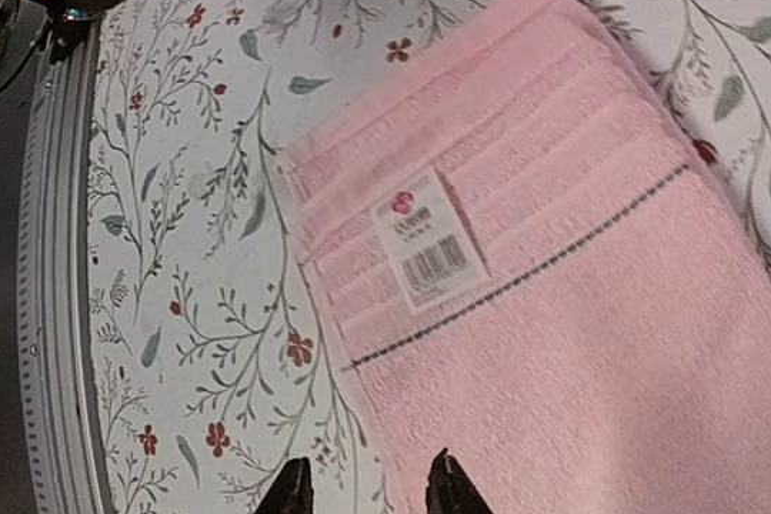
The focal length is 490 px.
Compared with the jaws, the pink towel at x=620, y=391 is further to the right in the image.
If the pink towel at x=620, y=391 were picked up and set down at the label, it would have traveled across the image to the left.
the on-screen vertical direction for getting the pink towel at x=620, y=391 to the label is up
